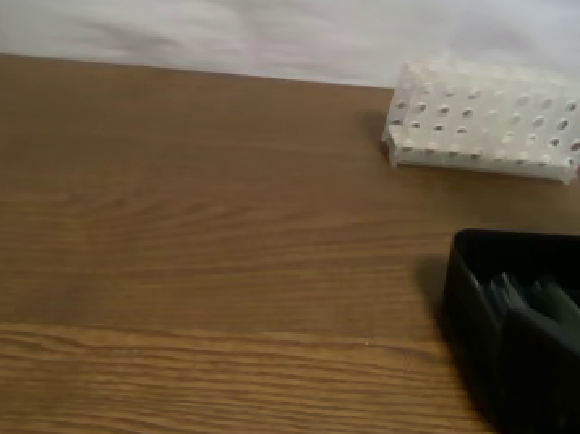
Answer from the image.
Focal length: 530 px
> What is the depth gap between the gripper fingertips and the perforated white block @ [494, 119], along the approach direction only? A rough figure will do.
Roughly 36cm
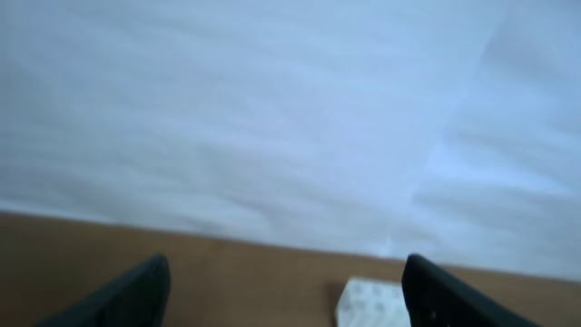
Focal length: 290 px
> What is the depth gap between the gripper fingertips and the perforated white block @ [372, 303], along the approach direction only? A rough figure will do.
Roughly 23cm
